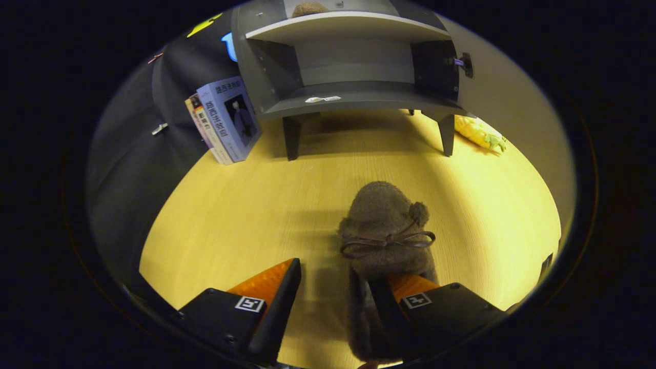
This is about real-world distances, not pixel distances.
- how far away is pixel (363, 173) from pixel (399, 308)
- Around 23.7 cm.
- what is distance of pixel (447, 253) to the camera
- Around 16.2 cm.
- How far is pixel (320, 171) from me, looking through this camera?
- Around 29.3 cm.
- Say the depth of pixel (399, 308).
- Around 6.5 cm.
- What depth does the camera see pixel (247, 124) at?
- Around 39.9 cm.
